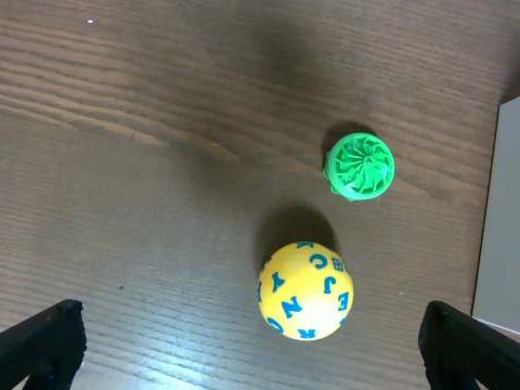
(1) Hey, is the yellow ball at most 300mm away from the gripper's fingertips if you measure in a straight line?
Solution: yes
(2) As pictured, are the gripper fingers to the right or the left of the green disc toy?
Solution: left
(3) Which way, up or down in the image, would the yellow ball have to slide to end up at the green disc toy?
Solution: up
